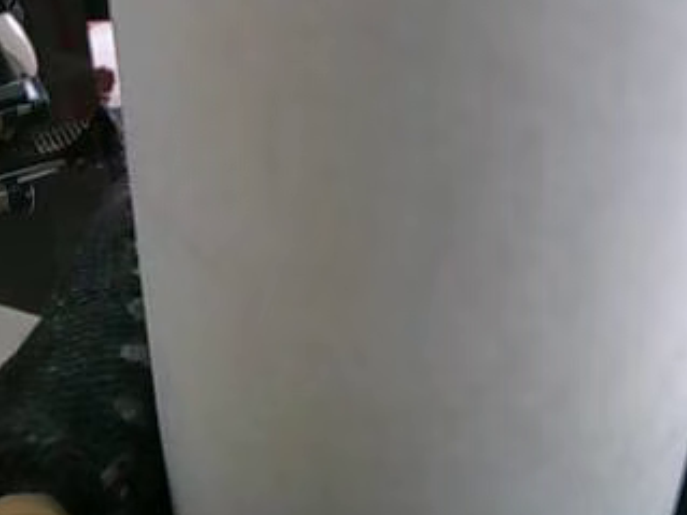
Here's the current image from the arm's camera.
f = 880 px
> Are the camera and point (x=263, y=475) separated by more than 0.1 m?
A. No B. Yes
A.
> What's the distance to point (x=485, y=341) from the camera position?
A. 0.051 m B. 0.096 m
A.
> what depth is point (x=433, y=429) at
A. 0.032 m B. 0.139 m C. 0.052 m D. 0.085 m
C.
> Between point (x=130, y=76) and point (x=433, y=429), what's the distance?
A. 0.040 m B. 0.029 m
B.
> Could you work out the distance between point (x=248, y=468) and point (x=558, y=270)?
0.022 m
